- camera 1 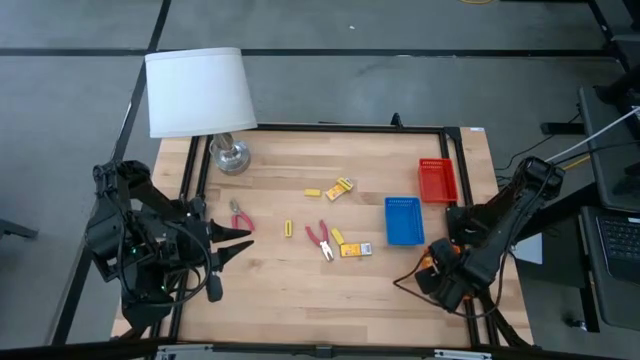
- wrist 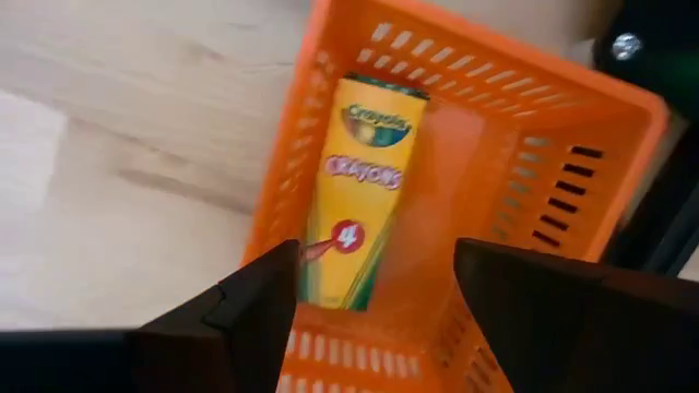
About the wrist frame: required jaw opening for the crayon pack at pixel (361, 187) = 0.033 m
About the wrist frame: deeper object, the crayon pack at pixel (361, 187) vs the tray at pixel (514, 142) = the tray
